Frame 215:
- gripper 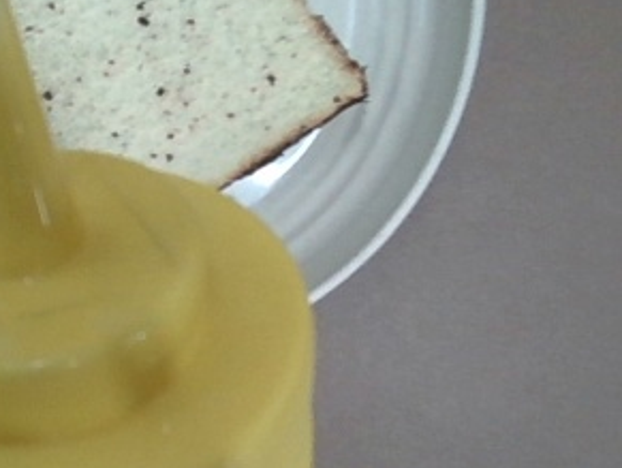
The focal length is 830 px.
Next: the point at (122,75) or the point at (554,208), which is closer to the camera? The point at (122,75), by the look of it.
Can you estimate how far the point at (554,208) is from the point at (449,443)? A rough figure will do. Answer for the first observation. Somewhere around 83 millimeters.
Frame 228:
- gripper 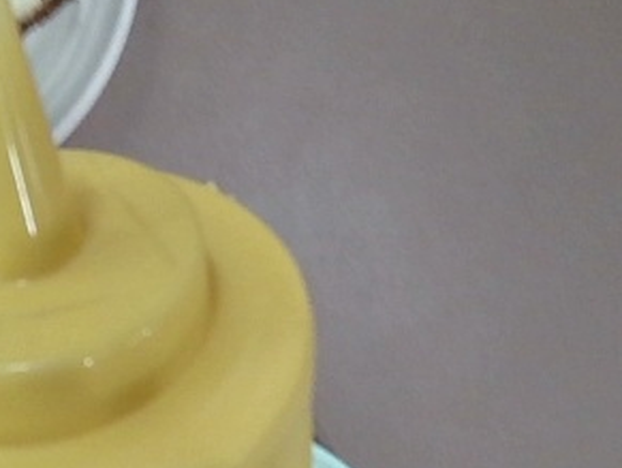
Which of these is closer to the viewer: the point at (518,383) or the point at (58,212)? Should be the point at (58,212).
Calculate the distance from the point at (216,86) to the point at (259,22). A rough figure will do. ~29 millimeters
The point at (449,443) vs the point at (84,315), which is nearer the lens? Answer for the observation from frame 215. The point at (84,315) is nearer the lens.
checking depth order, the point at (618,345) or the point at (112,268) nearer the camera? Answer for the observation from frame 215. The point at (112,268) is closer to the camera.
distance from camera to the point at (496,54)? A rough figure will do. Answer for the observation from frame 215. Maybe 267 millimeters.
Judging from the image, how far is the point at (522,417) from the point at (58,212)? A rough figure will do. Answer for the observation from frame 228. About 311 millimeters, straight-line.
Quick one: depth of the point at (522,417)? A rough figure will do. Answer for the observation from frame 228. It's about 360 millimeters away.
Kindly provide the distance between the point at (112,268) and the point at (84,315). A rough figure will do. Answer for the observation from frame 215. approx 8 millimeters
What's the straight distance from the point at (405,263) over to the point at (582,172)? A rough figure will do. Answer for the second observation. roughly 81 millimeters
